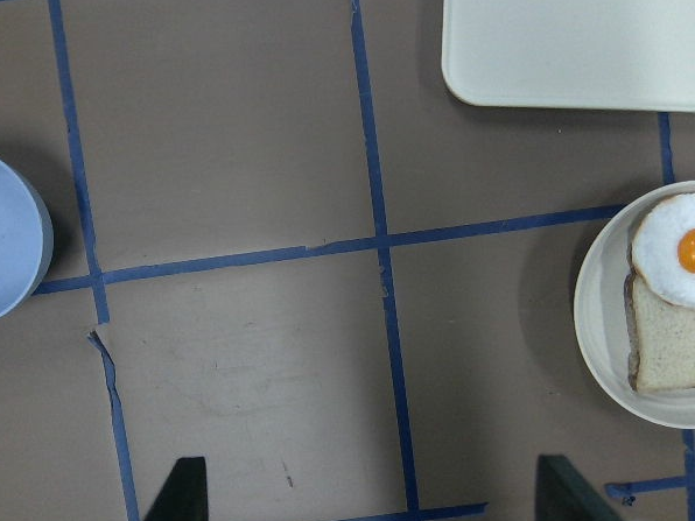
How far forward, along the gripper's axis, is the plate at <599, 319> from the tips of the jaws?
About 28.7 cm.
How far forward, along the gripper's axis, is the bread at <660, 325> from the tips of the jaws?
About 27.4 cm.
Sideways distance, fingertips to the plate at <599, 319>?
21.1 cm right.
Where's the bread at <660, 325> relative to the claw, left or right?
Right.
